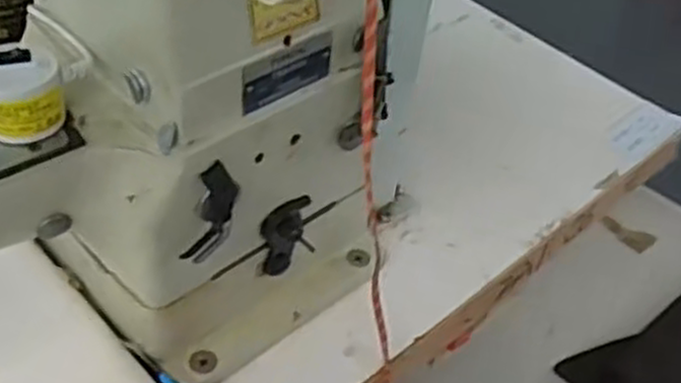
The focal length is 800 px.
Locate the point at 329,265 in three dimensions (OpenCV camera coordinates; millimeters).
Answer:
(-7, 47, 513)

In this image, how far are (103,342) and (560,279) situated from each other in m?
0.511

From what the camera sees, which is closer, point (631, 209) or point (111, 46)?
point (111, 46)

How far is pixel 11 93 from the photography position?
0.341 meters

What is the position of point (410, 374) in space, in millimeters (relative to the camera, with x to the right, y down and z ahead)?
(60, 157, 697)

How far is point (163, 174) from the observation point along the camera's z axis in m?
0.368

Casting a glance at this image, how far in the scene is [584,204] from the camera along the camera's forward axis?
0.592 metres

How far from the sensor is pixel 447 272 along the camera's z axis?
0.533 metres

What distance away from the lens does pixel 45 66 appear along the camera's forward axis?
1.145 ft

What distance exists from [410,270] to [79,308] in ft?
0.671

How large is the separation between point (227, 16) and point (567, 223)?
0.342 m

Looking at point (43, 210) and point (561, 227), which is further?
point (561, 227)

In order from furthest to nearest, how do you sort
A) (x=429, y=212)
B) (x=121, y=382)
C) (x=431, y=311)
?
(x=429, y=212) → (x=431, y=311) → (x=121, y=382)

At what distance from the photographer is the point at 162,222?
1.247ft

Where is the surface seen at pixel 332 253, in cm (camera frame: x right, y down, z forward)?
(-0.5, 4.0, 51.8)

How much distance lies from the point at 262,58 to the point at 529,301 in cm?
51.2

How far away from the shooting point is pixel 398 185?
0.571 metres

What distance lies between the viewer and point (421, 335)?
19.37 inches

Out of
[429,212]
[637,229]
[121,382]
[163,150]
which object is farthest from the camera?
[637,229]

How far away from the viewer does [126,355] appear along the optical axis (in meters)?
0.442

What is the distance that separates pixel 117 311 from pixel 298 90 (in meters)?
0.166

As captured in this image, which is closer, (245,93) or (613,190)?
(245,93)

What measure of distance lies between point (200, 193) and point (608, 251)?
1.885 feet
